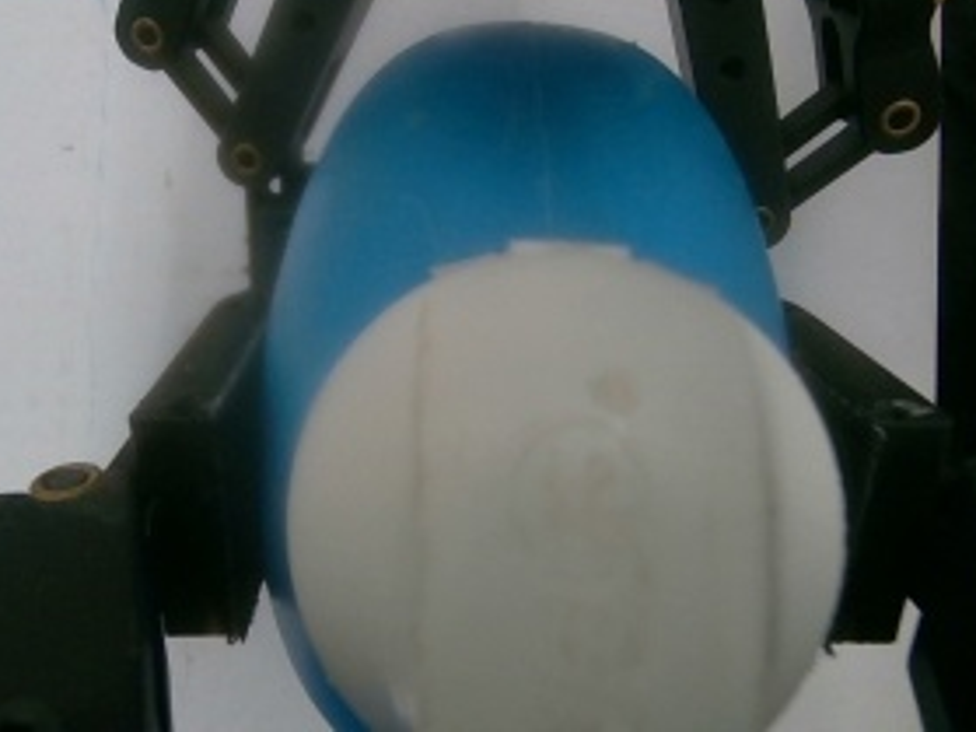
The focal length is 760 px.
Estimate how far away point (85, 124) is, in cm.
27.6
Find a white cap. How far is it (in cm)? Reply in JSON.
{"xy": [568, 499], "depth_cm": 5.5}
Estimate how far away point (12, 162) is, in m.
0.276
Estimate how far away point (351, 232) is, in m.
0.076
